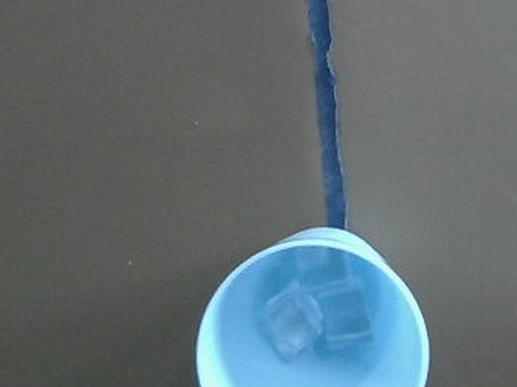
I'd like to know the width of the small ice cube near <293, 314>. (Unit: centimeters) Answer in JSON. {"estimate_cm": 2.6}
